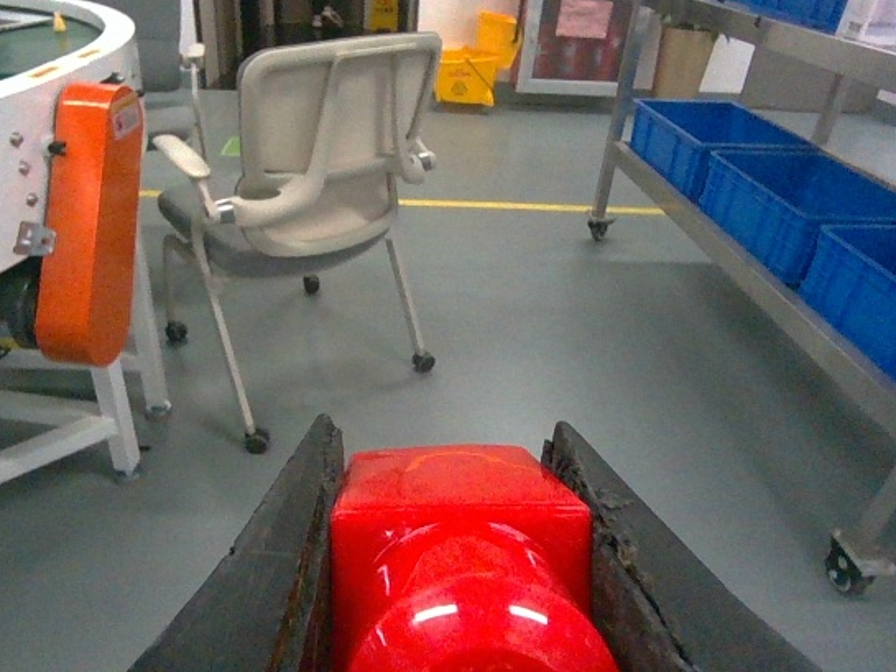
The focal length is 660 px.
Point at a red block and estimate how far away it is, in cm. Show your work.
Location: (459, 543)
Edges: (332, 558), (591, 558)
Size in the image = 591 - 332 = 259 px
True size ~ 2.9 cm
Depth = focal length * true size / size in the image = 660 * 2.9 / 259 = 7.4 cm
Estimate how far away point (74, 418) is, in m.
1.326
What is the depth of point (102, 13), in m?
1.554
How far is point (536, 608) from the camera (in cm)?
6.1
